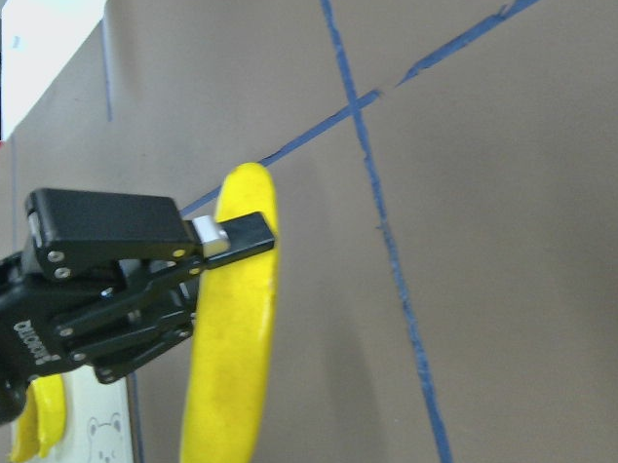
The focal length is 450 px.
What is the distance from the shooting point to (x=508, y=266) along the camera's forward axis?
30.4 centimetres

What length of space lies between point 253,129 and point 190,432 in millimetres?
309

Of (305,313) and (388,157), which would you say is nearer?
(388,157)

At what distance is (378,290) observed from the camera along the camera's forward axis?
14.22 inches

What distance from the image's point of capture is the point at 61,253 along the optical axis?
0.19m

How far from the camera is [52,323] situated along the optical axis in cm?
21.5

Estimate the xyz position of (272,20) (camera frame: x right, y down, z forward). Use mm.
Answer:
(-37, -213, 455)

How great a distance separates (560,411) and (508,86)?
0.710 ft

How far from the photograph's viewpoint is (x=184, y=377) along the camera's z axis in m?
0.50

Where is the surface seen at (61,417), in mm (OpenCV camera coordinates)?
(-348, 263, 635)

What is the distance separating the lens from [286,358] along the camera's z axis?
413mm

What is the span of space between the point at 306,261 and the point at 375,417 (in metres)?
0.14

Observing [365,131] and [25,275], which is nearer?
[25,275]

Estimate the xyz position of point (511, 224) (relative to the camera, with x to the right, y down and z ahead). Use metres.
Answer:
(0.137, -0.005, 0.305)

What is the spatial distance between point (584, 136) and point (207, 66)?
1.282ft

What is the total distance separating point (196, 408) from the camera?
23.2cm

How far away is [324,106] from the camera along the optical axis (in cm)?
40.7

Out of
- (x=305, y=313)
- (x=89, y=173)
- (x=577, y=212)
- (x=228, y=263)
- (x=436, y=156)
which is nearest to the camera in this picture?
(x=228, y=263)

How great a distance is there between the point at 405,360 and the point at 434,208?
0.12 meters

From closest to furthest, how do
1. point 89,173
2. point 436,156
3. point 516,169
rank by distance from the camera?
1. point 516,169
2. point 436,156
3. point 89,173

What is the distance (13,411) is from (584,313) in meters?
0.33

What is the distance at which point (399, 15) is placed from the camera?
367 mm
